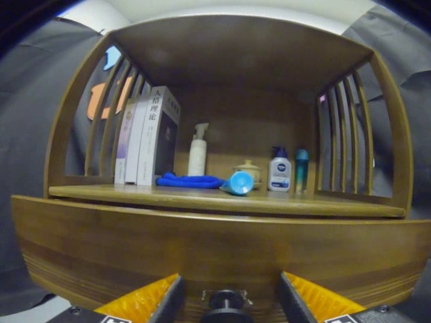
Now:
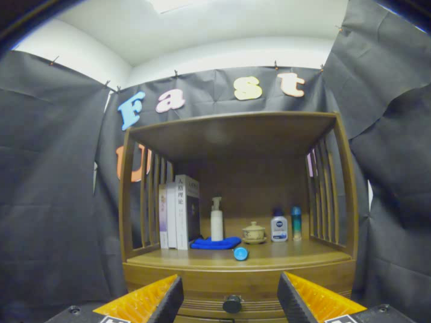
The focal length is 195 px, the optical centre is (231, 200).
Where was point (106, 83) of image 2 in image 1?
[100, 31]
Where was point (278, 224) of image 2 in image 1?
[280, 167]
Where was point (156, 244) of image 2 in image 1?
[108, 177]
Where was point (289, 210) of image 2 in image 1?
[294, 153]
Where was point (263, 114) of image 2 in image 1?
[291, 21]
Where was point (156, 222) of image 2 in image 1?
[113, 145]
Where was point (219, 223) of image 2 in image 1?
[200, 156]
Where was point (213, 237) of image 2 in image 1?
[190, 174]
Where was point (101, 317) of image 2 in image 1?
on the gripper
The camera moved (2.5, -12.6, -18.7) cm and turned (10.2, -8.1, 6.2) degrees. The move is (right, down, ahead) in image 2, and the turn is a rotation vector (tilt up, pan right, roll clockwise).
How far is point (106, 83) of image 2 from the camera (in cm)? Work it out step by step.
In image 1: (100, 31)
Lens distortion: too large to triangulate
Depth: about 114.2 cm
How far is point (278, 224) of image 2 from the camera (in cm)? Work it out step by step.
In image 1: (280, 167)
Lens distortion: too large to triangulate
Depth: about 68.2 cm
